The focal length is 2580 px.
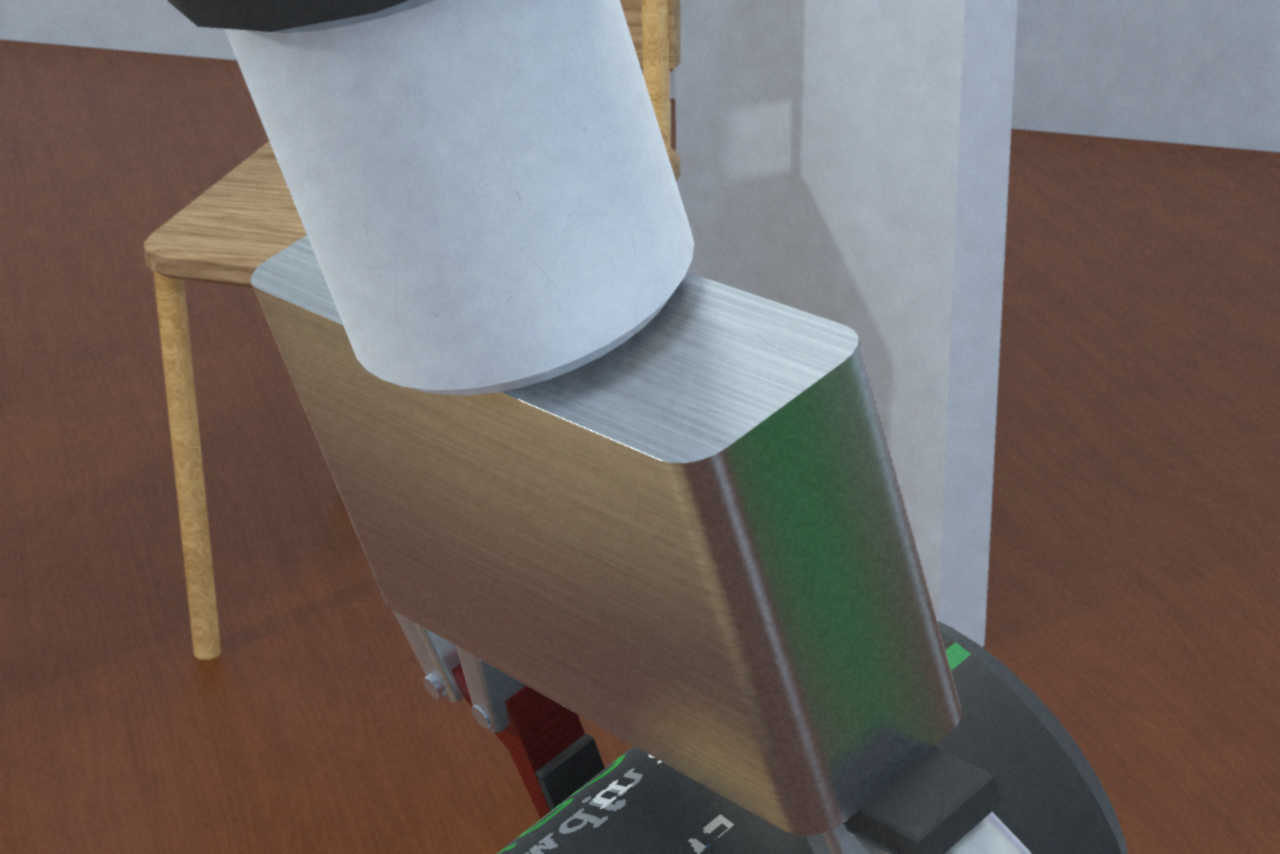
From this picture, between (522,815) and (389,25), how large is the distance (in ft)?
7.038

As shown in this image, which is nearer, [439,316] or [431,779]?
[439,316]

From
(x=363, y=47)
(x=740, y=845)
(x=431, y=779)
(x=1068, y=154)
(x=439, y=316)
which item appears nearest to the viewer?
(x=363, y=47)

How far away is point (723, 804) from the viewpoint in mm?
409

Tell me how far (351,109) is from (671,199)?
5.0 cm

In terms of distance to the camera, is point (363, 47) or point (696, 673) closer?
point (363, 47)

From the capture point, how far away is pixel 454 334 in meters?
0.342

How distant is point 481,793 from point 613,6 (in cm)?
215.9

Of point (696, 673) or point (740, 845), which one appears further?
point (740, 845)

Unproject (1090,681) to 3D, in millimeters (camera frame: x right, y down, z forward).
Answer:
(457, 258, 2619)

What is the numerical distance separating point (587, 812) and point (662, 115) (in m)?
2.297

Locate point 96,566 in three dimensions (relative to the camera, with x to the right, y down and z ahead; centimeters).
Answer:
(-60.2, 15.5, 286.3)

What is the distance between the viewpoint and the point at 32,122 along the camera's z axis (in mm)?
4191

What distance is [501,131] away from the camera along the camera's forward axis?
1.075ft

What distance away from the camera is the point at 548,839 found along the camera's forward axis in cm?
41.6

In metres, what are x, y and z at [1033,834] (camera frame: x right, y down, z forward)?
(0.063, 0.065, 0.415)

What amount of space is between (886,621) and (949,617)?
2321 mm

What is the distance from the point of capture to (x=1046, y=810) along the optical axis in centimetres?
41.7

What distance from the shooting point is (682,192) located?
326.4cm

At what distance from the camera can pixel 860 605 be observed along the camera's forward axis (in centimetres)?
34.6

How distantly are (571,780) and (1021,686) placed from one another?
0.270 ft

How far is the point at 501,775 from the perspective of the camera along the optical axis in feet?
8.142

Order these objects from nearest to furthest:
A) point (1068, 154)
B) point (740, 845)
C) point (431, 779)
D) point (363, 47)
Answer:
point (363, 47)
point (740, 845)
point (431, 779)
point (1068, 154)
